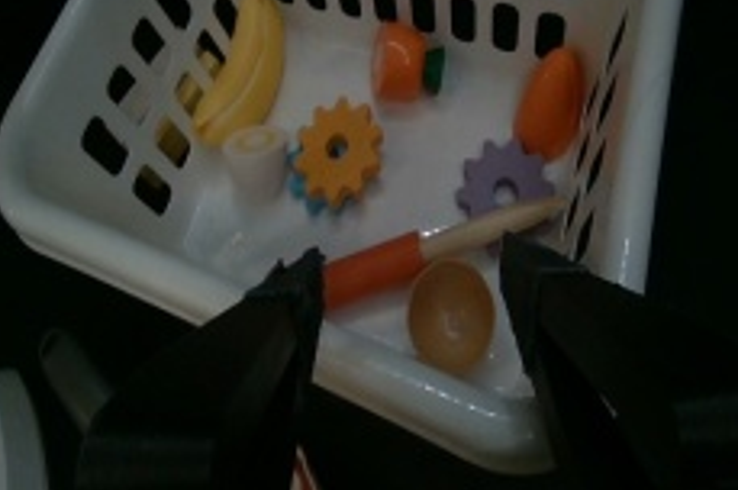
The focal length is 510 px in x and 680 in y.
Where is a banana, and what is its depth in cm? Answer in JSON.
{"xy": [243, 62], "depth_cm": 31.3}
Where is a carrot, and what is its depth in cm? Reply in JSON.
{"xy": [398, 66], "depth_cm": 29.5}
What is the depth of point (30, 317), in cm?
33.5
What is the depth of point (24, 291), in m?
0.34
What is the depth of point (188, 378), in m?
0.08
